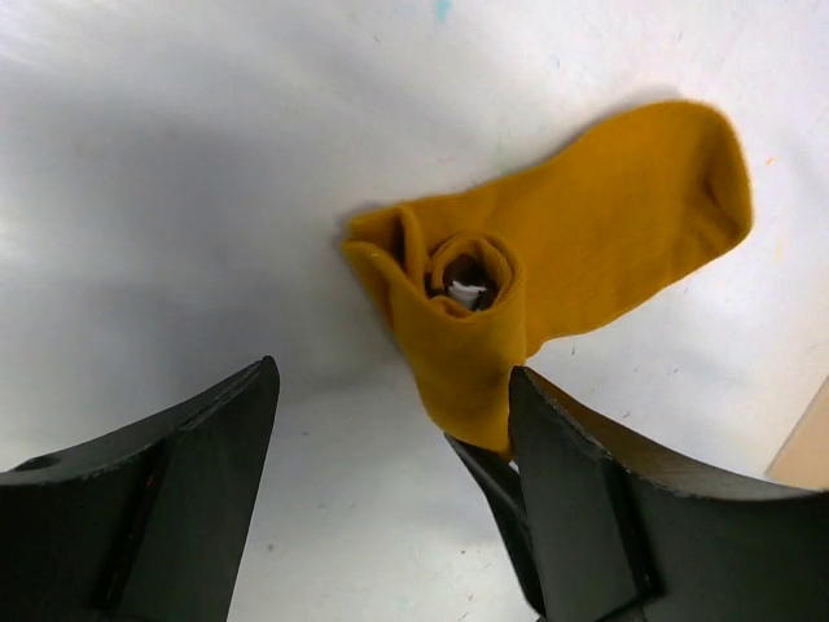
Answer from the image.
Prompt: If the wrist camera were aimed at the loose roll at pixel 460,275, which way should it pan to aim at the mustard-orange sock at pixel 609,233, left or right? Answer in JSON.
Response: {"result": "right"}

Prompt: Would pushing the mustard-orange sock at pixel 609,233 toward the gripper mean moving it leftward in the camera's view? Answer in JSON.
Response: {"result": "yes"}

